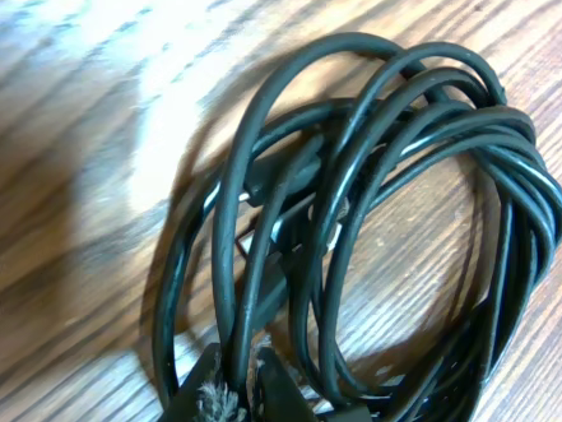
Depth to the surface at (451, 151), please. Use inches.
Maybe 4.7 inches.
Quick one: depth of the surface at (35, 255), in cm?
That's 8.0 centimetres.
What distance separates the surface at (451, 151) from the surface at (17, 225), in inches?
Close to 4.3 inches.
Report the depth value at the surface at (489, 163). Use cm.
Maybe 13.7 centimetres.
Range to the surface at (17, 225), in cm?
7.7 centimetres.
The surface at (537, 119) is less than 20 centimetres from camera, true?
Yes.
